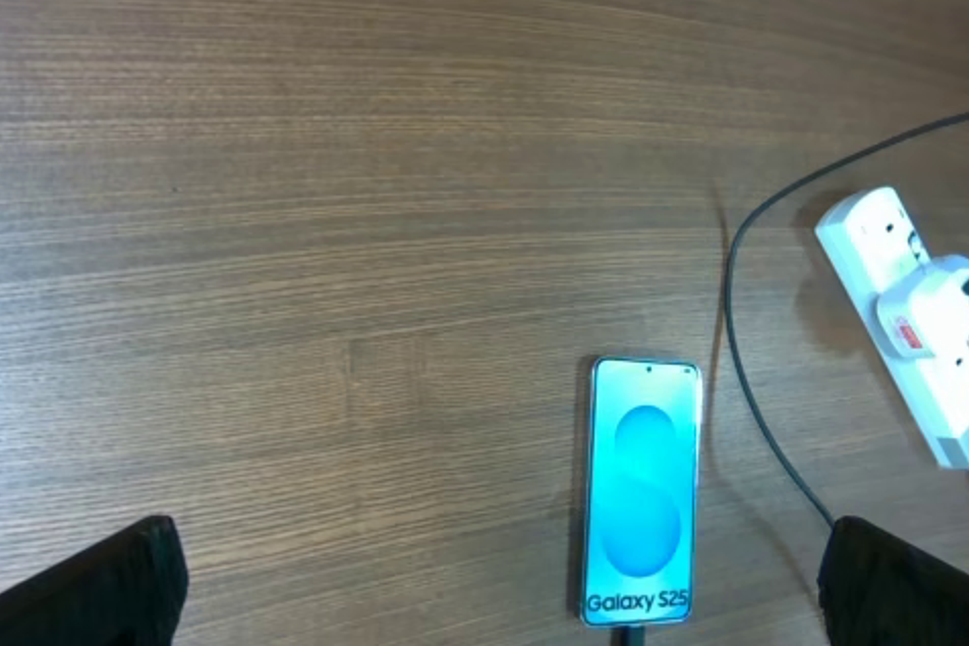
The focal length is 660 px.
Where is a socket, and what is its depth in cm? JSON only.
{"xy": [868, 235], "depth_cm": 42.2}
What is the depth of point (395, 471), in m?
0.328
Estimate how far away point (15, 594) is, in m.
0.069
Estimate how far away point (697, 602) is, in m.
0.385
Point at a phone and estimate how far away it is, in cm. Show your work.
Location: (646, 394)
Endpoints: (634, 625), (648, 362)
Span in pixels = √((648 − 634)² + (625 − 362)²) = 263 px
True span ≈ 14.3 cm
Depth = focal length × true span ÷ span in pixels = 660 × 14.3 ÷ 263 = 35.9 cm
